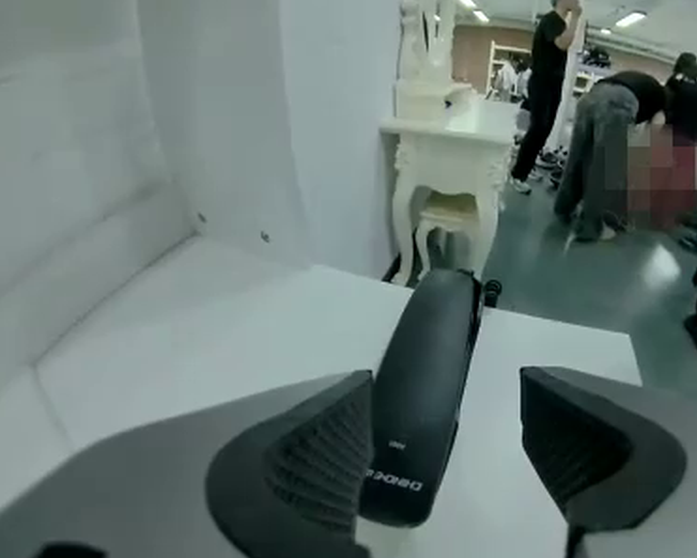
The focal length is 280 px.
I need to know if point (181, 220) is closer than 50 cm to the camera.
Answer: yes
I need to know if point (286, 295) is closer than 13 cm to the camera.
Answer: no
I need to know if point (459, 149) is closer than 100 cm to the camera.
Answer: yes
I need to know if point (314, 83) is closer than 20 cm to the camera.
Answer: no
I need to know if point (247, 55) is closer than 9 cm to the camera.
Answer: no
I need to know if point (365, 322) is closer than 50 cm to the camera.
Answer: yes
